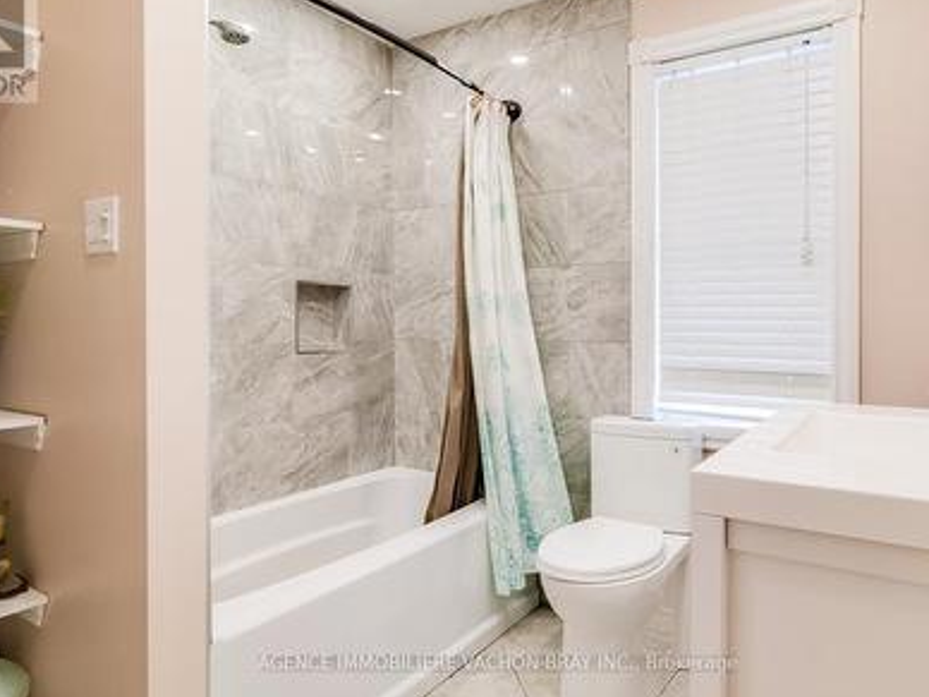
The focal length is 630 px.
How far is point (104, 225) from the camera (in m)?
1.223
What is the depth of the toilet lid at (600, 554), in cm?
186.0
